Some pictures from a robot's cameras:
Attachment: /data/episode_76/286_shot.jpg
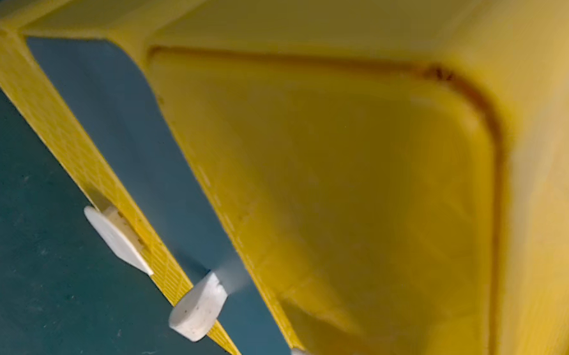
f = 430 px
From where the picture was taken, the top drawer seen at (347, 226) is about 73 mm away.
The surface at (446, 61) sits 47 mm from the camera.
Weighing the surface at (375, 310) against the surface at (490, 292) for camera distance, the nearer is the surface at (490, 292).
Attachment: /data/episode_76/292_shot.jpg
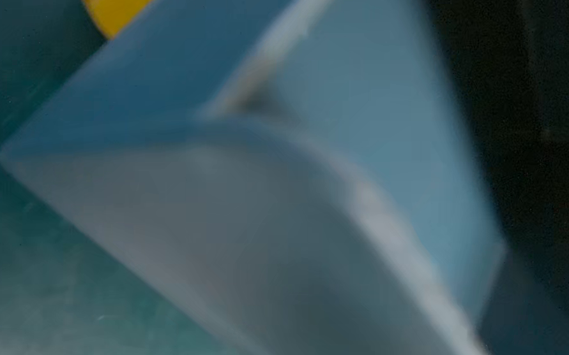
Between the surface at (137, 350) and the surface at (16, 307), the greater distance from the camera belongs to the surface at (137, 350).
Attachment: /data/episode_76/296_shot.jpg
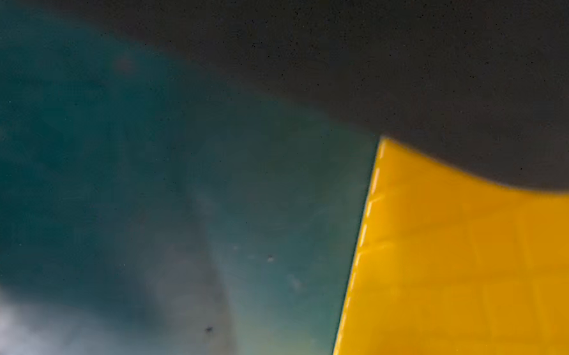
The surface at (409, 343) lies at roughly 103 mm from the camera.
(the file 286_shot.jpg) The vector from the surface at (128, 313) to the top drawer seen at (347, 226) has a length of 238 mm.
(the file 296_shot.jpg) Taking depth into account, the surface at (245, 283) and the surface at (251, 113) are 38 mm apart.
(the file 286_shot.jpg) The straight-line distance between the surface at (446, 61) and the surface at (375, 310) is 52 mm.
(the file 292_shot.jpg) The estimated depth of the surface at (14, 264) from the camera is 137 mm.
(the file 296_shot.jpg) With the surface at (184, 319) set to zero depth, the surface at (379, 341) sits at 22 mm.
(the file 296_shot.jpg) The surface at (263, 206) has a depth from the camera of 85 mm.
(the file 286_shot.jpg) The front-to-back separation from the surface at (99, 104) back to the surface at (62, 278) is 114 mm.
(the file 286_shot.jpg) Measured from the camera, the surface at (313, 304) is 103 mm away.
